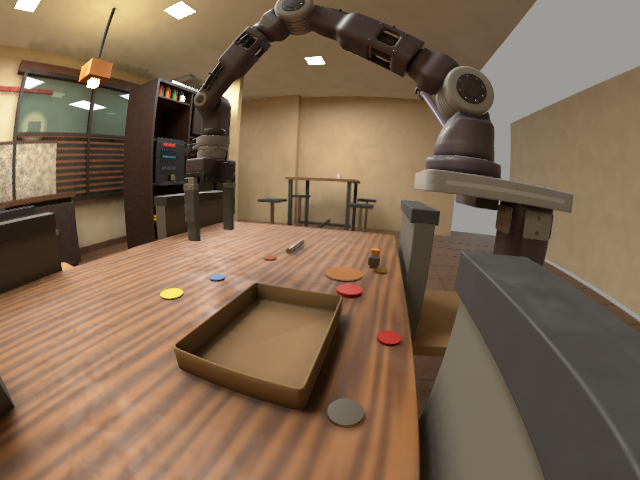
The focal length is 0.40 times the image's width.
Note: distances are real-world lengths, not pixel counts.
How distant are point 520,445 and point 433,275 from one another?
2951mm

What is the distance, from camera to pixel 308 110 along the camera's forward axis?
5367mm

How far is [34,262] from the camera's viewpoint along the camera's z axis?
36.5 cm

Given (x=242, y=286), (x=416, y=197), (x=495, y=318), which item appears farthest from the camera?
(x=416, y=197)

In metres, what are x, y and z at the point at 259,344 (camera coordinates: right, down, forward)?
(-0.081, 0.140, 0.319)

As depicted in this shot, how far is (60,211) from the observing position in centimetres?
185.4

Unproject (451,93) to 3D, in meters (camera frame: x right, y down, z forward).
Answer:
(0.195, -0.217, 0.305)

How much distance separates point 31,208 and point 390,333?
1.658 m

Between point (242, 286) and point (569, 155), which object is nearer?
point (242, 286)

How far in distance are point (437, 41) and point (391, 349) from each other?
3.635 m

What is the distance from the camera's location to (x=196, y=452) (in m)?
0.149

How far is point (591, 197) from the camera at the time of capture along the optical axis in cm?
228.2

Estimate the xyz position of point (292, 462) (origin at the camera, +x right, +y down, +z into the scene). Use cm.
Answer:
(-2.3, 18.3, 15.6)

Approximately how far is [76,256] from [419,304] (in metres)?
3.525

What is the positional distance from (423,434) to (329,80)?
5143 mm

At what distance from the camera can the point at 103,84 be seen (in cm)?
239.5

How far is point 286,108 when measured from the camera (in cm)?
523.9

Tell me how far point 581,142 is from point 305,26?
15.795 feet

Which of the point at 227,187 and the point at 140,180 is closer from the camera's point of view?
the point at 227,187

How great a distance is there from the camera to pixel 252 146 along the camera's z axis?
561.6cm

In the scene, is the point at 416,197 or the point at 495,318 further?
the point at 416,197

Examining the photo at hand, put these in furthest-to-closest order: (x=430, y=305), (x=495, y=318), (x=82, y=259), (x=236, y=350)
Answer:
1. (x=82, y=259)
2. (x=430, y=305)
3. (x=236, y=350)
4. (x=495, y=318)

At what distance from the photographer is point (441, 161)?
332 millimetres
